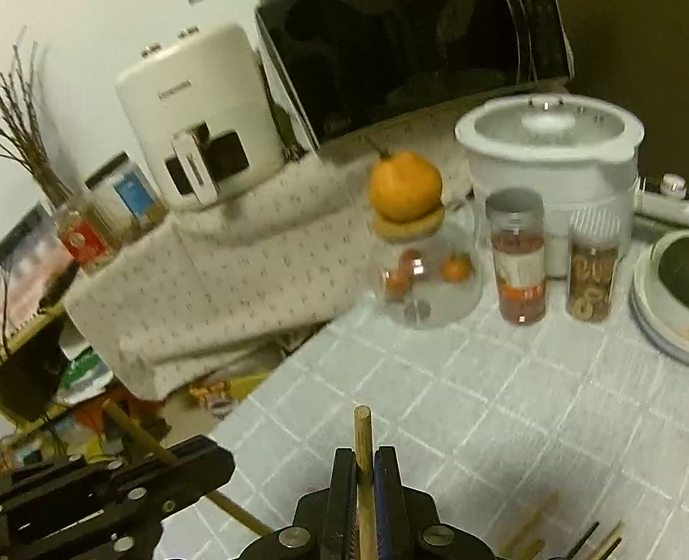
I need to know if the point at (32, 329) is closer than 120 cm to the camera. yes
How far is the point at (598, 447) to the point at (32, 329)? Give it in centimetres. A string stretched from the point at (598, 447) to the point at (32, 329) would measure 98.5 cm.
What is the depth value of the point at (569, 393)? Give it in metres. Relative to the camera, the point at (569, 393) sits at a depth of 0.330 m.
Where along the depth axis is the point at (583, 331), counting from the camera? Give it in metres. The z-distance from the camera to the point at (583, 331) is 0.379 m.
